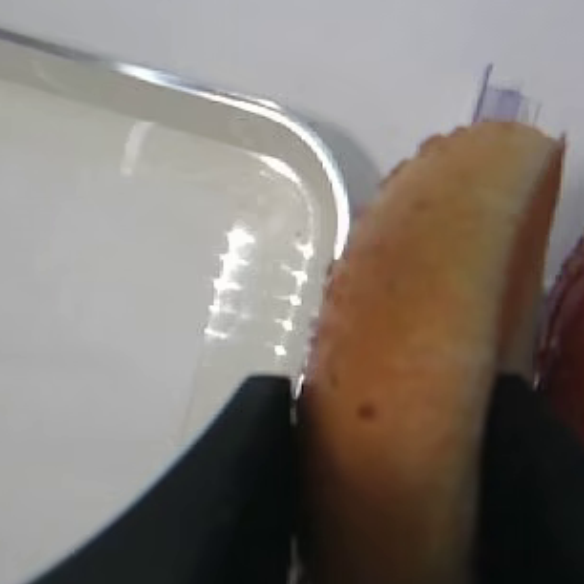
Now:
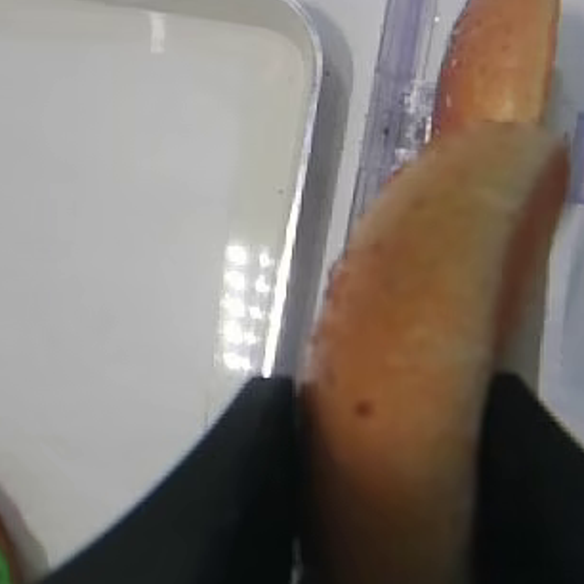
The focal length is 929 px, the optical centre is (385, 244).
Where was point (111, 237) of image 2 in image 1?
[4, 437]
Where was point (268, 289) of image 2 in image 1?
hidden
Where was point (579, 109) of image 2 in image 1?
out of view
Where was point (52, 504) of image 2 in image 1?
out of view
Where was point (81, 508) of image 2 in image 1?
out of view
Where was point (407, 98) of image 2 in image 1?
hidden
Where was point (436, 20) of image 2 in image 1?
hidden
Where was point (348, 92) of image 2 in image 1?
hidden
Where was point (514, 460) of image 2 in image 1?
on the gripper
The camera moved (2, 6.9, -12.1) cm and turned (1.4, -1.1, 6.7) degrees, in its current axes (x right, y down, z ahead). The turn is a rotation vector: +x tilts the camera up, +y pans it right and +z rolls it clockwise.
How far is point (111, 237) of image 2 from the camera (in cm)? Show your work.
In image 1: (4, 437)
Lens distortion: small
Corrected for the turn = (4, 437) rotated by (-1.4, 1.1, -6.7) degrees = (49, 501)
Shift in y = 501 − 237 = 264 px
Pixels from centre = 501 − 244 = 257 px
Depth = (focal length × move down − pixels from centre × move ahead) / shift = (929 × 6.9 − 257 × (-12.1)) / 264 = (6410.1 − (-3109.7)) / 264 = 9519.8 / 264 = 36.1 cm
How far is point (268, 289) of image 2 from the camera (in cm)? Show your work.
In image 1: hidden, so can't triangulate
Estimated depth ≈ 35.5 cm
